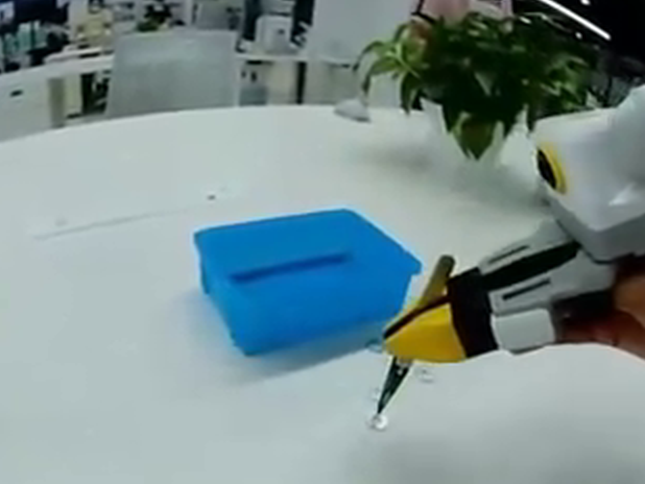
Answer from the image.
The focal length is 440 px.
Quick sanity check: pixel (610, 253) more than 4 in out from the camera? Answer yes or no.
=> Yes
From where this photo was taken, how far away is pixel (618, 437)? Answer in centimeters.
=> Roughly 28.8 cm
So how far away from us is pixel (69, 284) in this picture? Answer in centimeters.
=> Roughly 38.2 cm
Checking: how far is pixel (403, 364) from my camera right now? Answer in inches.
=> Roughly 10.5 in
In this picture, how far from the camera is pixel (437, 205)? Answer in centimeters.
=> Roughly 64.6 cm
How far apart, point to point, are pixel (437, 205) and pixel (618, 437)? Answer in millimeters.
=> Roughly 425 mm
